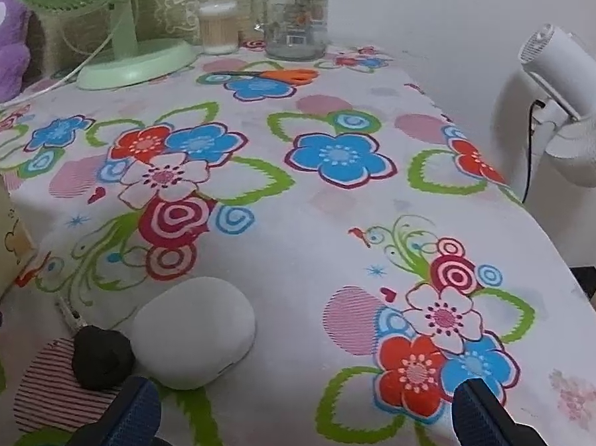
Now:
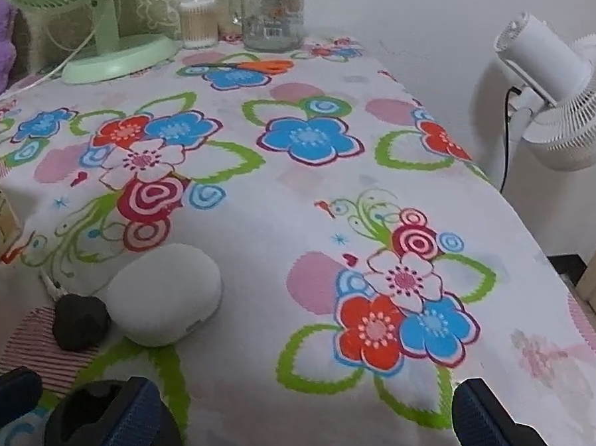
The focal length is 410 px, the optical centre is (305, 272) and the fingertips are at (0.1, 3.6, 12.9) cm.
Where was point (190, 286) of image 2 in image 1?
[220, 324]
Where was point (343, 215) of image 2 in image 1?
[379, 244]
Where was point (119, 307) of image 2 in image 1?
[144, 344]
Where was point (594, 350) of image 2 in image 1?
out of view
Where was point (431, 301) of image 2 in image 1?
[472, 341]
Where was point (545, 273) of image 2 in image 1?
[581, 308]
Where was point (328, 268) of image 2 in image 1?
[365, 305]
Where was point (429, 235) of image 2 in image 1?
[467, 268]
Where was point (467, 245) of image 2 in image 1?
[505, 278]
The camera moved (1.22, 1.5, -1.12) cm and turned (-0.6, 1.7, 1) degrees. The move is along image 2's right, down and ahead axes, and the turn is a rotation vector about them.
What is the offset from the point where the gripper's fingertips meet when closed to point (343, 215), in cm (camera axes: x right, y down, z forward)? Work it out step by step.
In image 1: (379, 244)
Lens distortion: small
Without the rotation = (379, 244) rotated by (0.6, -1.7, -1) degrees = (366, 239)
Parallax in y = 239 − 215 = 24 px
Pixels from centre = 239 − 272 = -33 px
Depth = (focal length × move down − pixels from centre × move ahead) ÷ parallax = (410 × 1.5 − (-33) × (-1.12)) ÷ 24 = (615 − 36.96) ÷ 24 = 578.04 ÷ 24 = 24.1 cm
Right of the camera = (x − centre x) × depth ÷ focal length = (343 − 305) × 24.1 ÷ 410 = 2.2 cm
Down from the camera = (y − centre y) × depth ÷ focal length = (215 − 272) × 24.1 ÷ 410 = -3.4 cm
From the fingertips = (right, down, depth) − fingertips = (2.2, -3.4, 24.1) − (0.1, 3.6, 12.9) = (2.1, -7.0, 11.2) cm
Would the fingertips close on that exact spot? no
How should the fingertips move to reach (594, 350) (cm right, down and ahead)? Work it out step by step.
In image 1: out of view, so can't triangulate
Estimated depth ≈ 17.2 cm
Right of the camera ≈ 15.1 cm
Down from the camera ≈ 4.1 cm
From the fingertips = (right, down, depth) − fingertips = (15.1, 4.1, 17.2) − (0.1, 3.6, 12.9) = (15.0, 0.5, 4.3) cm
Would the fingertips close on that exact spot? no
